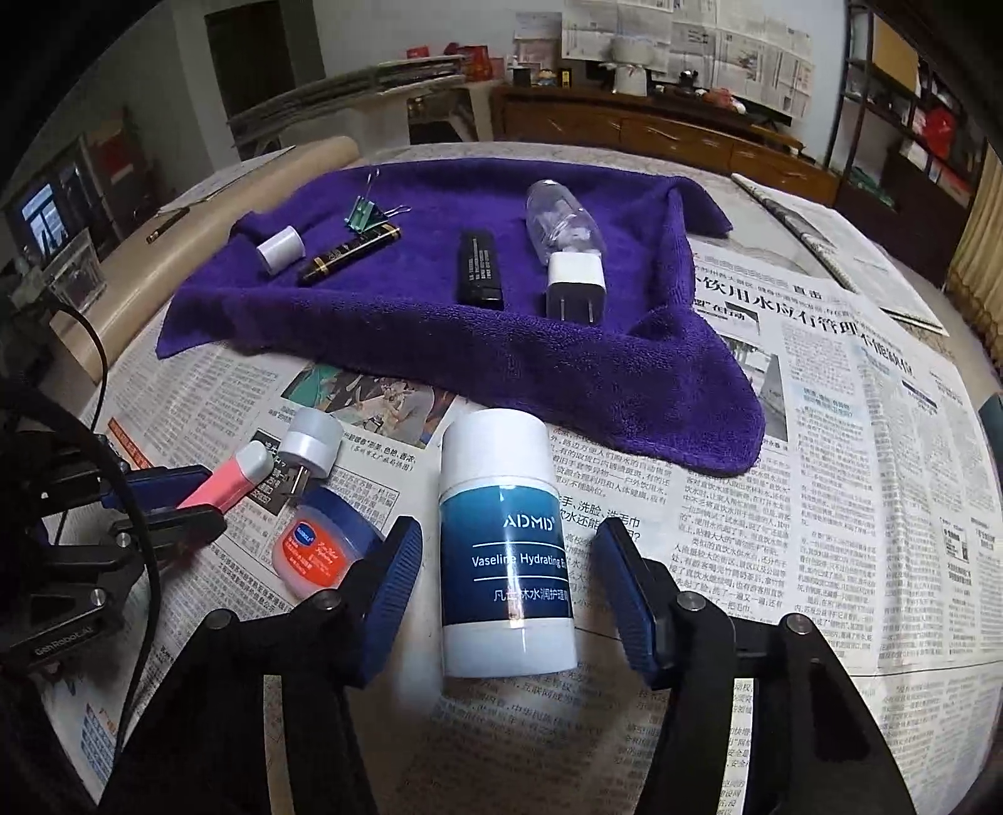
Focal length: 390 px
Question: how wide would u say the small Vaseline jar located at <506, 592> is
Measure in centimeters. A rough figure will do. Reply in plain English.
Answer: To grasp the small Vaseline jar located at <506, 592>, the gripper must open about 3 centimeters.

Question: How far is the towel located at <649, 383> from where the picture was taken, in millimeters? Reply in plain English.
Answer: The estimated depth of the towel located at <649, 383> from the camera is 128 millimeters.

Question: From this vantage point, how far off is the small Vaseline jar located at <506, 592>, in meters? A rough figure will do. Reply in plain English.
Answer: Along the camera's viewing axis, the small Vaseline jar located at <506, 592> is 0.09 meters out.

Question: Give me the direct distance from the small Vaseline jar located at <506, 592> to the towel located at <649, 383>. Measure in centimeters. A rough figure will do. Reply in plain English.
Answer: The vector from the small Vaseline jar located at <506, 592> to the towel located at <649, 383> has a length of 9 centimeters.

